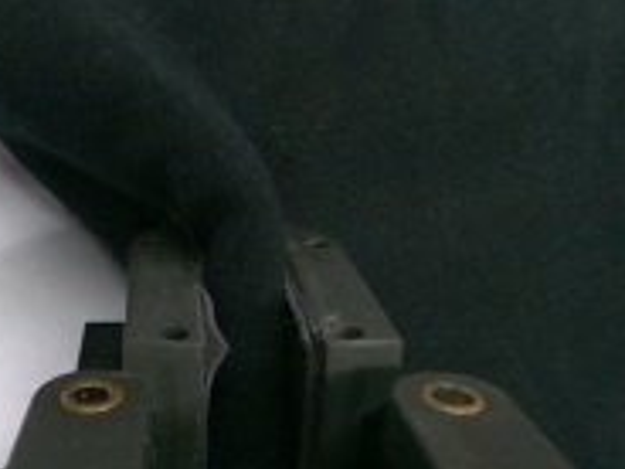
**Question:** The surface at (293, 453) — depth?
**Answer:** 9.2 centimetres.

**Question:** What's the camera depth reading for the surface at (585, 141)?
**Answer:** 19.5 centimetres.

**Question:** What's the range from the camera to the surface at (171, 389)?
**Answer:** 8.1 centimetres.

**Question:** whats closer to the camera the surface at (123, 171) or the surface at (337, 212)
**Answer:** The surface at (123, 171).

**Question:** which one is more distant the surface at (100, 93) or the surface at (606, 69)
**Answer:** The surface at (606, 69).

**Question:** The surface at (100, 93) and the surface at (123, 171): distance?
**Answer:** 1.2 centimetres.

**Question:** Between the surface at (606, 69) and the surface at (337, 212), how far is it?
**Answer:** 9.1 centimetres.

